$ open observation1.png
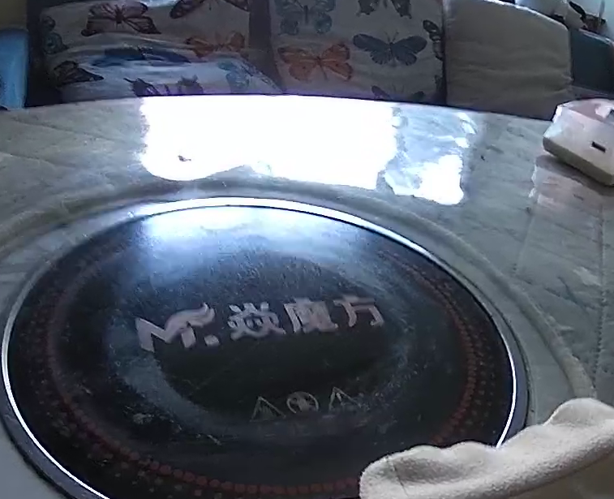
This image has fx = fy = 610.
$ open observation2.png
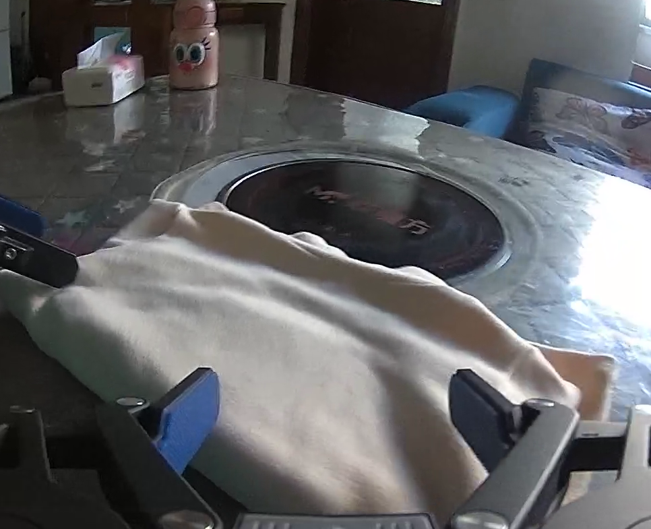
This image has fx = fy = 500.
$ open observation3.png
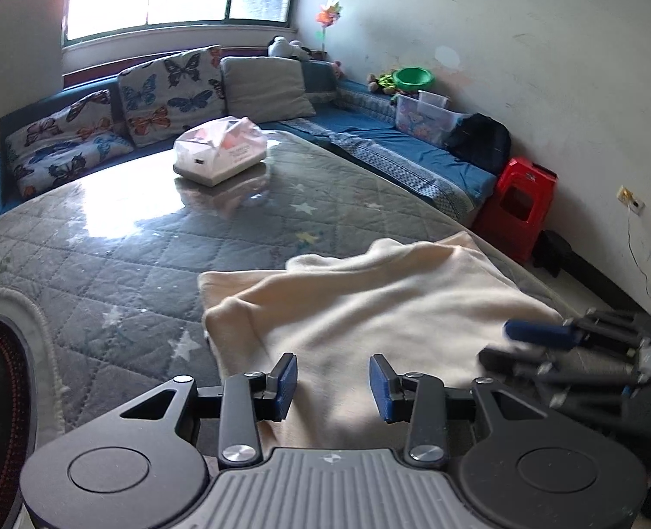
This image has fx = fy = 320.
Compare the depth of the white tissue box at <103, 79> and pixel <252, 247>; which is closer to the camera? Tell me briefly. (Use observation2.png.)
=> I'd say pixel <252, 247>.
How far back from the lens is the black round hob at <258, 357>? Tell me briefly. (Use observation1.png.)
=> It's roughly 24.7 centimeters from the lens.
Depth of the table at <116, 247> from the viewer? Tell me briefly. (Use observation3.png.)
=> Depth: 27.6 centimeters.
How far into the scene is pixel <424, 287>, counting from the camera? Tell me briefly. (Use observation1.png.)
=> It's 31.3 centimeters away.
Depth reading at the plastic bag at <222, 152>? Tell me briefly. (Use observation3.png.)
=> 38.1 centimeters from the camera.
